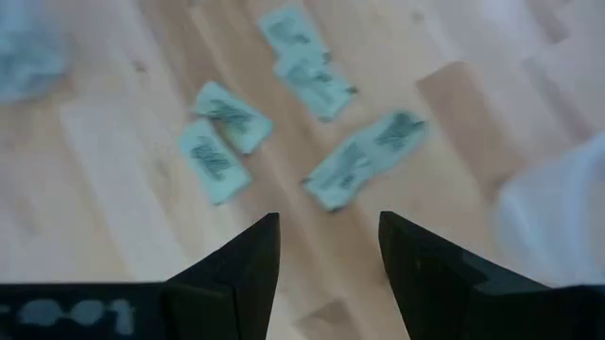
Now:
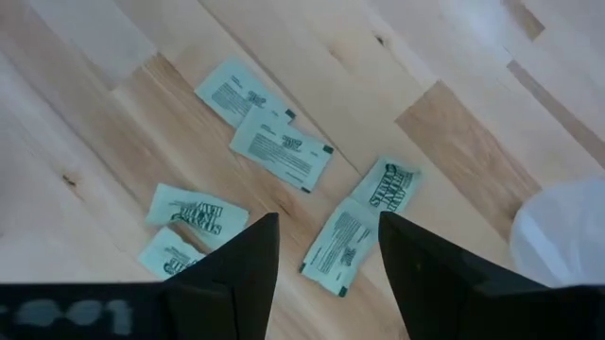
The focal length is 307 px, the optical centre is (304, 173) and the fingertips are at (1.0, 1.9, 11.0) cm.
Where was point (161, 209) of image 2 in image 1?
[203, 104]
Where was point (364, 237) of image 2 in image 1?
[365, 166]
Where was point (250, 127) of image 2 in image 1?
[292, 58]
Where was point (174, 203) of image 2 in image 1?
[215, 101]
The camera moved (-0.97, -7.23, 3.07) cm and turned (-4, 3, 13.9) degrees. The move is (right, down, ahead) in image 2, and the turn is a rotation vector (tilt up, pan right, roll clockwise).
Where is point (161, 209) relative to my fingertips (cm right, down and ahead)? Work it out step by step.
Match in image 1: (203, 104)
Lens distortion: small
Without the rotation = (203, 104) rotated by (4, -3, -13.9) degrees = (166, 109)
Disparity in y = 109 − 209 = -100 px
Pixels from centre = 109 − 173 = -64 px
Depth = (focal length × move down − pixels from centre × move ahead) / disparity = (307 × (-7.23) − (-64) × 3.07) / (-100) = (-2219.61 − (-196.48)) / (-100) = -2023.13 / (-100) = 20.2 cm
Right of the camera = (x − centre x) × depth / focal length = (161 − 304) × 20.2 / 307 = -9.4 cm
Down from the camera = (y − centre y) × depth / focal length = (209 − 173) × 20.2 / 307 = 2.4 cm
Offset = (right, down, depth) − fingertips = (-9.4, 2.4, 20.2) − (1.0, 1.9, 11.0) = (-10.4, 0.5, 9.2) cm
Between the fingers? no
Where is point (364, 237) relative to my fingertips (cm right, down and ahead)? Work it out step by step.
Match in image 1: (365, 166)
Lens distortion: small
Without the rotation = (365, 166) rotated by (4, -3, -13.9) degrees = (343, 132)
Disparity in y = 132 − 237 = -105 px
Pixels from centre = 132 − 173 = -41 px
Depth = (focal length × move down − pixels from centre × move ahead) / disparity = (307 × (-7.23) − (-41) × 3.07) / (-105) = (-2219.61 − (-125.87)) / (-105) = -2093.74 / (-105) = 19.9 cm
Right of the camera = (x − centre x) × depth / focal length = (364 − 304) × 19.9 / 307 = 3.9 cm
Down from the camera = (y − centre y) × depth / focal length = (237 − 173) × 19.9 / 307 = 4.1 cm
Offset = (right, down, depth) − fingertips = (3.9, 4.1, 19.9) − (1.0, 1.9, 11.0) = (2.9, 2.2, 8.9) cm
Between the fingers? no
